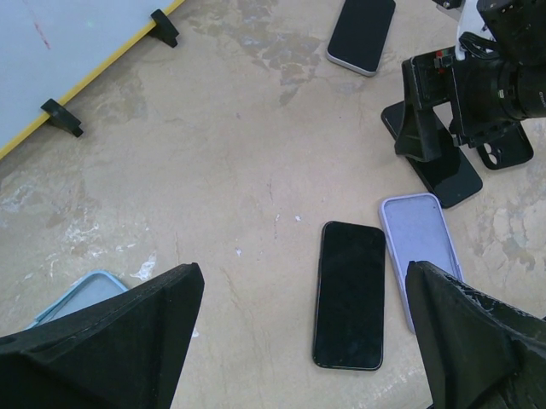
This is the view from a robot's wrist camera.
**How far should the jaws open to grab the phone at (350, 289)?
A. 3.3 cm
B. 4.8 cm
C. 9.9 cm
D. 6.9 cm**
D.

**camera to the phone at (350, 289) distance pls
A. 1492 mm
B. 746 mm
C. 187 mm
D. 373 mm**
D.

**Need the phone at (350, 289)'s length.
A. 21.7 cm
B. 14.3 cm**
B.

